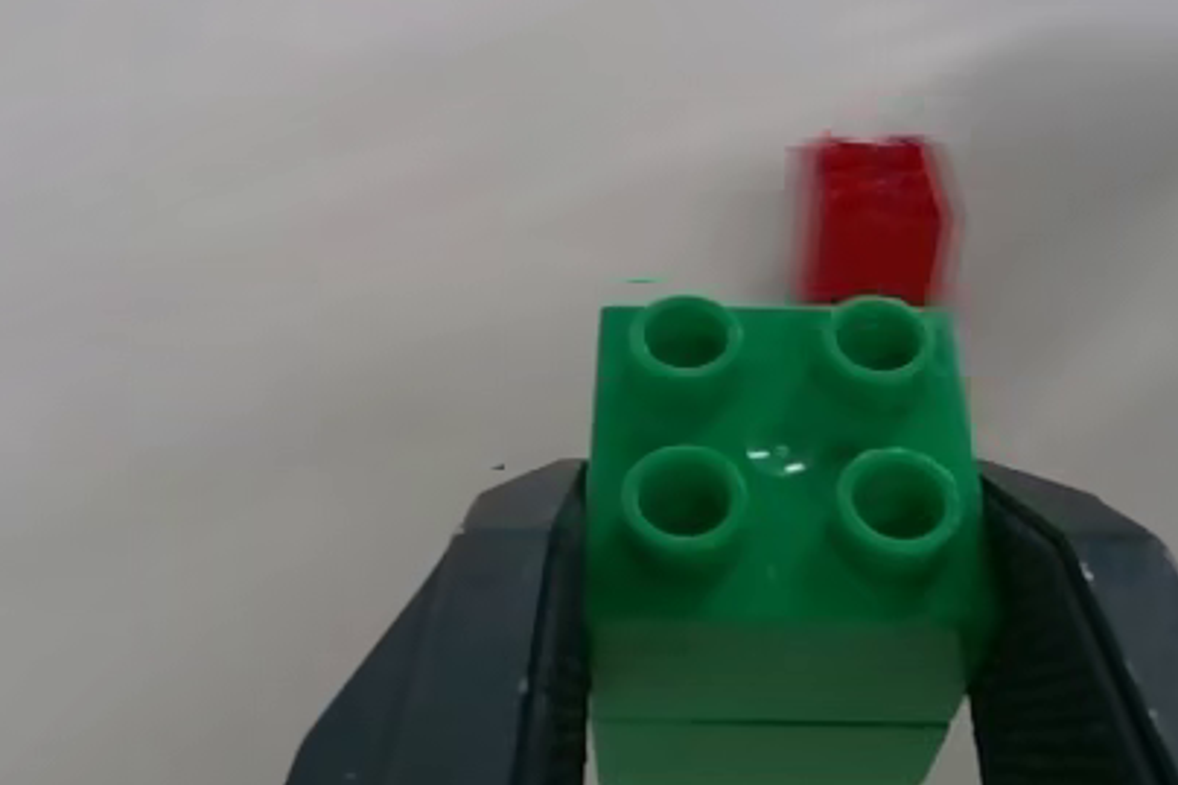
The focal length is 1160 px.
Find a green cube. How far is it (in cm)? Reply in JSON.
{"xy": [782, 529], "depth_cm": 8.9}
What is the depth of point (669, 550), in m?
0.08
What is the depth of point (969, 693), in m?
0.09
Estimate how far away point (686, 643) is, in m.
0.09
